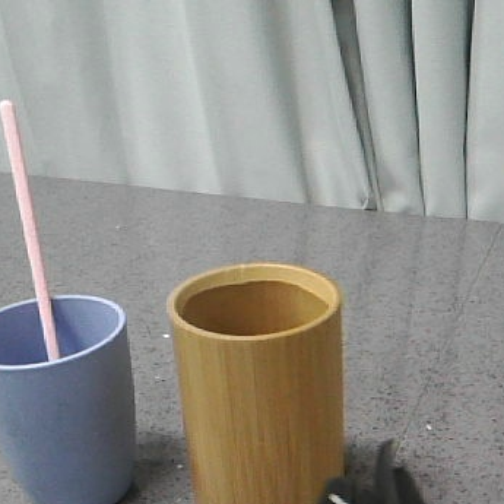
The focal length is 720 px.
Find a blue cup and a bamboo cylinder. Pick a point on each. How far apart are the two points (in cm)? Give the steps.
Blue cup: at (60, 415), depth ≈ 35.2 cm
Bamboo cylinder: at (254, 325), depth ≈ 38.4 cm
Gap across the image ≈ 10.0 cm
Depth gap = 38.4 - 35.2 = 3.2 cm
Straight-line distance = √(gap across the image² + depth gap²) = √(10.0² + 3.2²) = 10.5 cm
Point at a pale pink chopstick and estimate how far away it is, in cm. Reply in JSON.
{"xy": [8, 116], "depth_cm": 39.0}
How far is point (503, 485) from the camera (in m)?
0.417
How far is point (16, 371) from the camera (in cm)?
33.4
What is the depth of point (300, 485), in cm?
35.0
